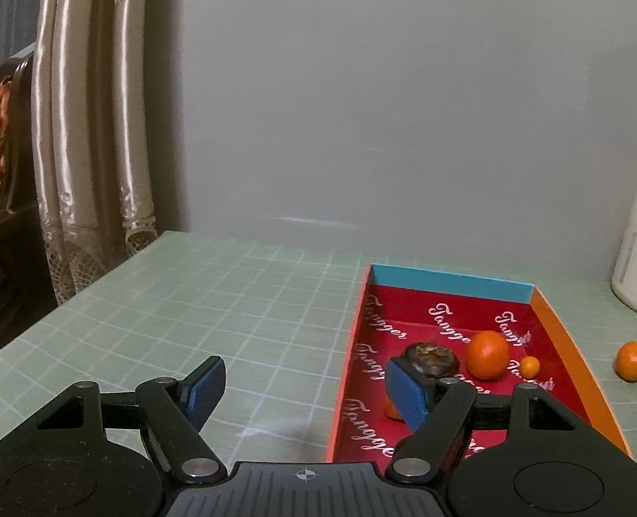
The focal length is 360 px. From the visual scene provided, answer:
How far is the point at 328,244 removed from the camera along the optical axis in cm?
56.6

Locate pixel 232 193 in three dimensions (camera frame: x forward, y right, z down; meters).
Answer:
(0.576, -0.141, -0.109)

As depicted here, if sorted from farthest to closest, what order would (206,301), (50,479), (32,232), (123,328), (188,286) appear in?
(32,232) → (188,286) → (206,301) → (123,328) → (50,479)

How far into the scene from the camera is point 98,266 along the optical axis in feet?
1.682

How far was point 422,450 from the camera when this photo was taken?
2.55 inches

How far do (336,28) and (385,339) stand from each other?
1.409 ft

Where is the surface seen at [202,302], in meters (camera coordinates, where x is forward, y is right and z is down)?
(0.355, -0.120, 0.045)

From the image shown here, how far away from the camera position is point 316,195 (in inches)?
21.38

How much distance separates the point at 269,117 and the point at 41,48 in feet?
1.357

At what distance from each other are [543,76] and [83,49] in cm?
68.5

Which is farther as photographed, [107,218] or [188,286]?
[107,218]

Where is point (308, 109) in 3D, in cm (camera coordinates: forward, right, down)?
(50.0, -1.4, -22.1)

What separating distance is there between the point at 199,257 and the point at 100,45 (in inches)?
15.77

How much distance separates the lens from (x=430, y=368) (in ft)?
0.775

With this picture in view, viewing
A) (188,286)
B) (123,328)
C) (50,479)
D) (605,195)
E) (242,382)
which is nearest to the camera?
(50,479)

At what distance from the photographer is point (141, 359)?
26.3 centimetres

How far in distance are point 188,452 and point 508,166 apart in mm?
524

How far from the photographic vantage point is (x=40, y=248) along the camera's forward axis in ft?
1.717

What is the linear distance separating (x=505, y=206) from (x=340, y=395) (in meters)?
0.432

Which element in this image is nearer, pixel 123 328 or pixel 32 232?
pixel 123 328

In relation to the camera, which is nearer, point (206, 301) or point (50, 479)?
point (50, 479)

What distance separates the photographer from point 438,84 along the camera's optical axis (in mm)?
442

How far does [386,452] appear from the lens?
0.637 feet
